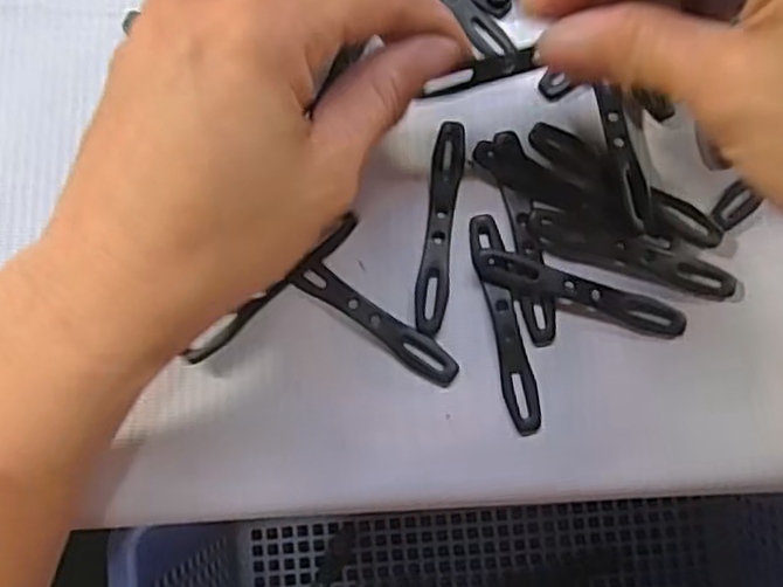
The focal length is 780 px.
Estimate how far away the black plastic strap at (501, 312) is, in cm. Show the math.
Opposite edges: (479, 214), (529, 434)
True size ≈ 7.1 cm
Apparent size = √((529 − 479)² + (434 − 214)²) = 226 px
Depth = focal length × true size ÷ apparent size = 780 × 7.1 ÷ 226 = 24.5 cm
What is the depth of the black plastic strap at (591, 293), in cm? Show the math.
Opposite edges: (472, 259), (685, 327)
True size ≈ 7.1 cm
Apparent size = √((685 − 472)² + (327 − 259)²) = 224 px
Depth = focal length × true size ÷ apparent size = 780 × 7.1 ÷ 224 = 24.7 cm
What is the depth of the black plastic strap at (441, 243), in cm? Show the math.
Opposite edges: (453, 122), (427, 335)
True size ≈ 6.9 cm
Apparent size = √((453 − 427)² + (335 − 122)²) = 215 px
Depth = focal length × true size ÷ apparent size = 780 × 6.9 ÷ 215 = 25.0 cm
